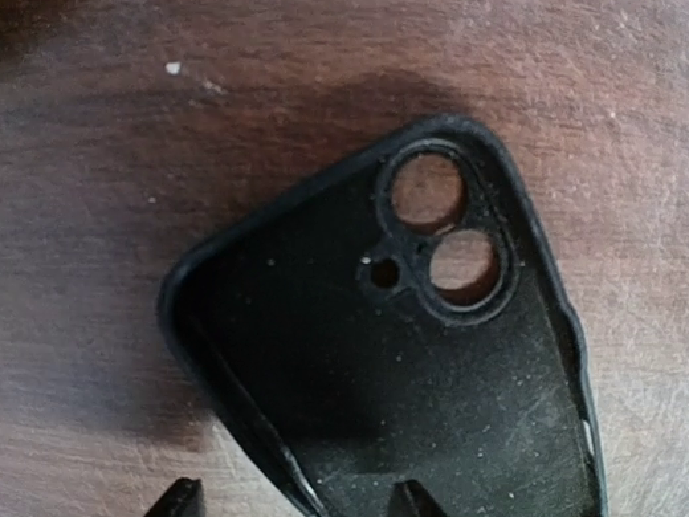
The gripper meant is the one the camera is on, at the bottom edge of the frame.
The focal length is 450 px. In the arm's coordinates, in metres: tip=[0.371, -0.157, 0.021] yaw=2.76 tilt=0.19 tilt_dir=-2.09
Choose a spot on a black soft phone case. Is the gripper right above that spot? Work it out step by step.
Black soft phone case: at (367, 394)
Going straight down, the gripper lands at: (296, 473)
Offset right in the image: about 0.016 m
Offset up in the image: about 0.024 m
Image right, in the arm's axes = (cos(yaw), sin(yaw)) = (cos(2.76), sin(2.76)) = (-0.928, 0.372)
Image up, in the arm's axes = (-sin(yaw), cos(yaw)) = (-0.372, -0.928)
Move = offset right * image right + offset up * image up = 0.016 * (-0.928, 0.372) + 0.024 * (-0.372, -0.928) = (-0.024, -0.016) m
Target = tip + move = (0.371, -0.157) + (-0.024, -0.016) = (0.347, -0.173) m
Length of the move = sqrt((-0.024)^2 + (-0.016)^2) = 0.029 m
Lined up (within 0.02 m)? 0.029 >= 0.02, so no
